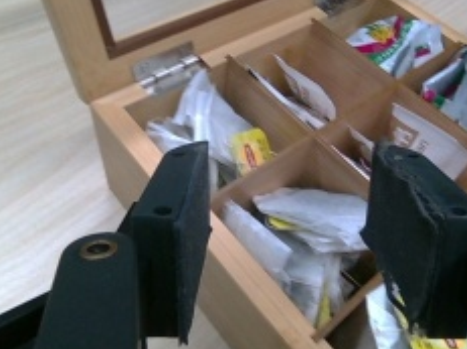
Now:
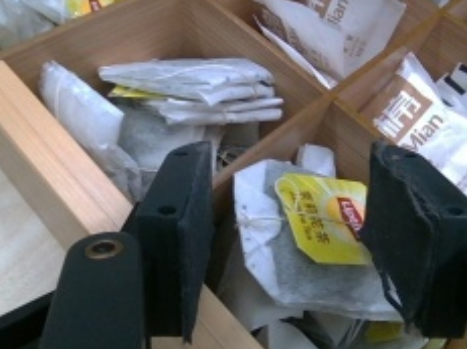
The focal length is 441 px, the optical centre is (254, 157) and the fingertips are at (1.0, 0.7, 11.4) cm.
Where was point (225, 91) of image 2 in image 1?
[350, 228]
